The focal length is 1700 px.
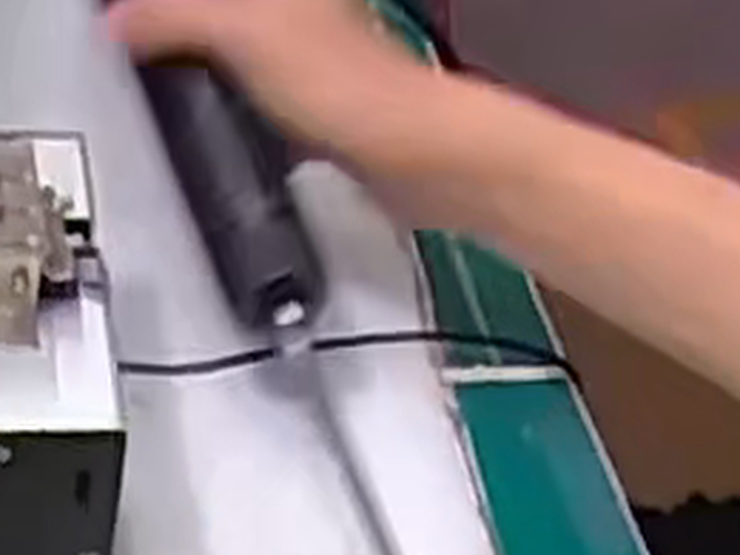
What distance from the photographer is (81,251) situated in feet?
1.501

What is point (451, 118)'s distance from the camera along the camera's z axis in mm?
486

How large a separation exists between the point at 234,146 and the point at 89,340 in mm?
87

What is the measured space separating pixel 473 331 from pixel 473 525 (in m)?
0.101

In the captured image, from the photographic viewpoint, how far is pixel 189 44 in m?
0.511

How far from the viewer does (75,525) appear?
0.419 meters

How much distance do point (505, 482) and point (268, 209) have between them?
114 mm

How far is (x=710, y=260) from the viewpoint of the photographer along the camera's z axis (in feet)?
1.559

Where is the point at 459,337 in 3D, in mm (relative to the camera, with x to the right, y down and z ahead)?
(29, 20, 569)

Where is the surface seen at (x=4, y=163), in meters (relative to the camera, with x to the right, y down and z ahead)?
(-0.095, -0.030, 0.435)

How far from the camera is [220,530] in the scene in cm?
48.8

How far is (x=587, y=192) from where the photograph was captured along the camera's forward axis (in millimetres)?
482

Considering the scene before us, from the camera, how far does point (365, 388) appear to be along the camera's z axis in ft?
1.763

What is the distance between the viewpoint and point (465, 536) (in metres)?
0.491

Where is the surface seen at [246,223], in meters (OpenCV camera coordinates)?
(-0.036, -0.016, 0.489)

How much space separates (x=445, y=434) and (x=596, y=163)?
0.099 m

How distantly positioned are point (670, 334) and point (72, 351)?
0.544 feet
